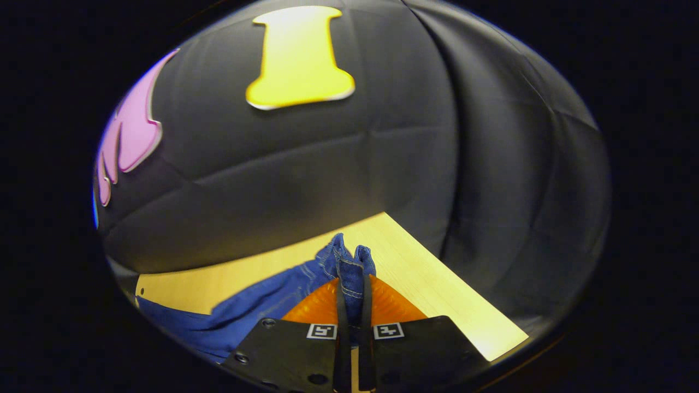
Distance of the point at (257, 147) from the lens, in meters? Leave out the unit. 0.241
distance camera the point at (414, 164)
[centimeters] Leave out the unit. 40.7
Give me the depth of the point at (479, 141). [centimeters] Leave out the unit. 30.8
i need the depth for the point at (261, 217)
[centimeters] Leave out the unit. 31.0
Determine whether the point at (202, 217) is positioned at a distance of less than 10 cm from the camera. Nope
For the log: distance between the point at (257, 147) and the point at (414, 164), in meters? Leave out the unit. 0.351
